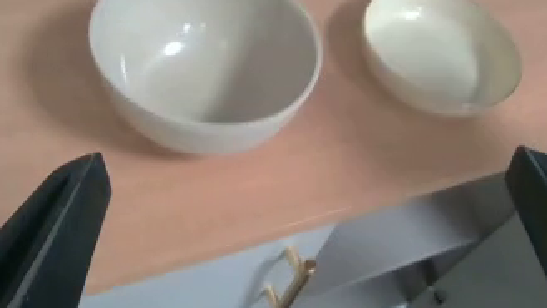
From the camera, how far is the spot at pixel (346, 147)? Report lengths in mm. Just the number. Answer: 408
How far is the spot at pixel (351, 40) from where the picture was taken? Report lengths in mm. Just the number. Answer: 471
Given 400 mm, is the spot at pixel (499, 220) nearer the camera than that? (Y/N) Answer: N.
Which object has the greater depth, the spot at pixel (344, 50) or the spot at pixel (183, 217)? Answer: spot at pixel (344, 50)
From where this photo was taken, how far away is the spot at pixel (290, 175)? Report lengths in mm. Just the number. Answer: 381
How far is the spot at pixel (344, 50) to the spot at pixel (290, 175)? Report lengths in mm. Just the number. Answer: 138
What depth does the camera see the spot at pixel (211, 110) at? Report lengths in mm. Just the number. Answer: 386
Say how far the spot at pixel (183, 217) is from the spot at pixel (499, 220). Report lengths in mm. Just the number. Answer: 641
